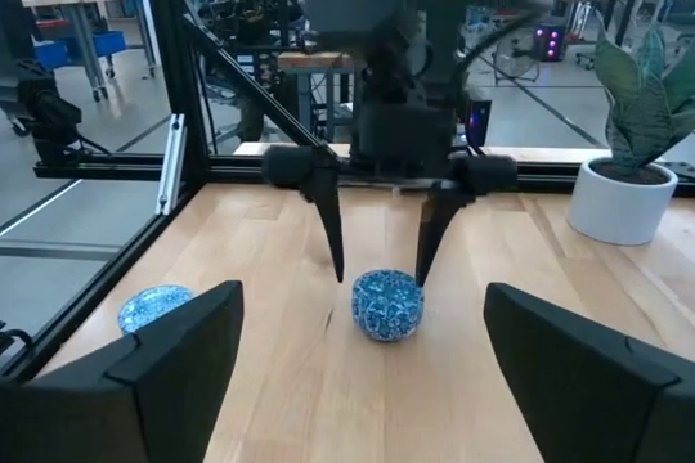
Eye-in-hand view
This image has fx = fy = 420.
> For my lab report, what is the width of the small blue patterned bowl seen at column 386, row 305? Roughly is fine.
around 59 millimeters
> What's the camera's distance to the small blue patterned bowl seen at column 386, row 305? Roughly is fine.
around 342 millimeters
